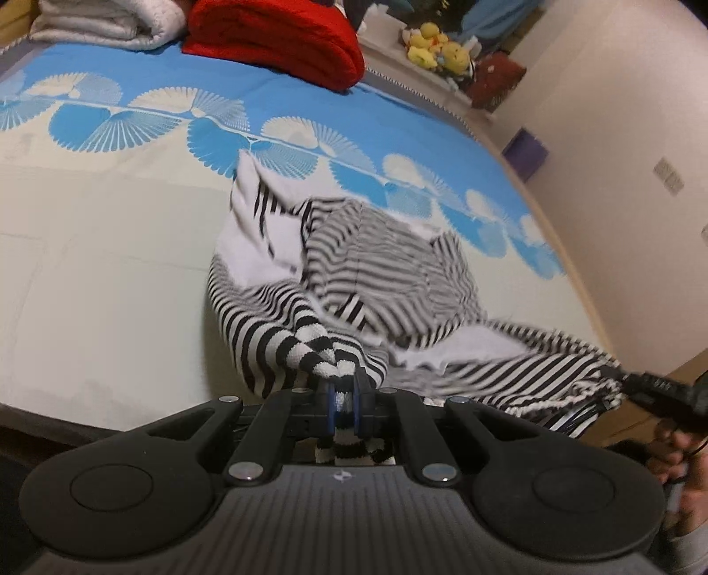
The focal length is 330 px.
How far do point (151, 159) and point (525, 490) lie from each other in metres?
0.562

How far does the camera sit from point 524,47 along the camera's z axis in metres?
1.290

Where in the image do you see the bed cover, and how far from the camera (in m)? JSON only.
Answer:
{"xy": [110, 265], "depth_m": 0.307}

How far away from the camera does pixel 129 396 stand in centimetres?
25.2

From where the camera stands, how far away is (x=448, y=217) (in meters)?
0.766

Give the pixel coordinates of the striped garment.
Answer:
(389, 283)

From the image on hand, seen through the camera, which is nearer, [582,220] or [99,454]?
[99,454]

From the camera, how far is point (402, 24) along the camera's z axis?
1675 mm

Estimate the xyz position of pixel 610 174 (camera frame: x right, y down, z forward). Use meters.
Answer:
(1.267, -0.587, 1.122)

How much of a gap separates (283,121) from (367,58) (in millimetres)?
922

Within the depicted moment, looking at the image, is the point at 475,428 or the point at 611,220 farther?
the point at 611,220

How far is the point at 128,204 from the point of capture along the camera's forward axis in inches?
14.14

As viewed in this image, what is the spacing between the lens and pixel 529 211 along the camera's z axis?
1.169m

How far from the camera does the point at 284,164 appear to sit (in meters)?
0.569

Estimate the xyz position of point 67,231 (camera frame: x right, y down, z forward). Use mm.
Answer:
(-348, -80, 292)

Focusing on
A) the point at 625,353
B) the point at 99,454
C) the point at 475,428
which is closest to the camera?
the point at 99,454

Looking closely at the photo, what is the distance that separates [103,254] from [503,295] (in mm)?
749

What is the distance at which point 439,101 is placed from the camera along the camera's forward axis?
145.9 centimetres

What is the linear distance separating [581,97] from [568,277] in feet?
3.671
